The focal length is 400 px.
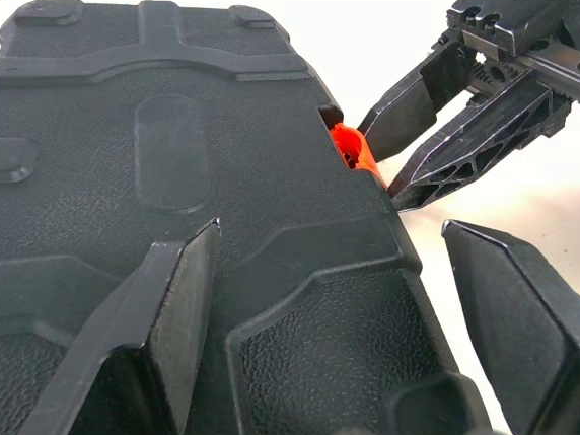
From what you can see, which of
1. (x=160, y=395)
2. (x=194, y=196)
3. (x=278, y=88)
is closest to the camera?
(x=160, y=395)

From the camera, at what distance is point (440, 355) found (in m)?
0.10

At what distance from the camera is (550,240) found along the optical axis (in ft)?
0.60

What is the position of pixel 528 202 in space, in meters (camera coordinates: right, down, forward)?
(0.120, -0.008, 0.197)

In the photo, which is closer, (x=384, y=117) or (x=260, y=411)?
(x=260, y=411)

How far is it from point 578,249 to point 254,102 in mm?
162

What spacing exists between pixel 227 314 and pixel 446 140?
3.68 inches

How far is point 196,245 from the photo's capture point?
8.9cm

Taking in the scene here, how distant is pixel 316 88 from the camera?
162 millimetres

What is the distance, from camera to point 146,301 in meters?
0.07

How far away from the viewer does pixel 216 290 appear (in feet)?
0.34

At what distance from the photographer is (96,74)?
148 millimetres

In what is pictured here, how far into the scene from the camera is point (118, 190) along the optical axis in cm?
11.8

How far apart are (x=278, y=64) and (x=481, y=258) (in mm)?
120

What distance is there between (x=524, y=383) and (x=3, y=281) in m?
0.11

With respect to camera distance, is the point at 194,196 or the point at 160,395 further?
the point at 194,196

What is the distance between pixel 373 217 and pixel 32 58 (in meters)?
0.14

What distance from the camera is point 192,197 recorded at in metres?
0.12

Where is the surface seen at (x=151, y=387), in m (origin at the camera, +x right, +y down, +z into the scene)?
(-0.022, 0.027, 0.063)

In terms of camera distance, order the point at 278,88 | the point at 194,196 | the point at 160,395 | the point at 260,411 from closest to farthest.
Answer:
the point at 160,395, the point at 260,411, the point at 194,196, the point at 278,88

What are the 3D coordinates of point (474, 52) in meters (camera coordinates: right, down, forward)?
(0.072, -0.065, 0.153)

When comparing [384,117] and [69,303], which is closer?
[69,303]
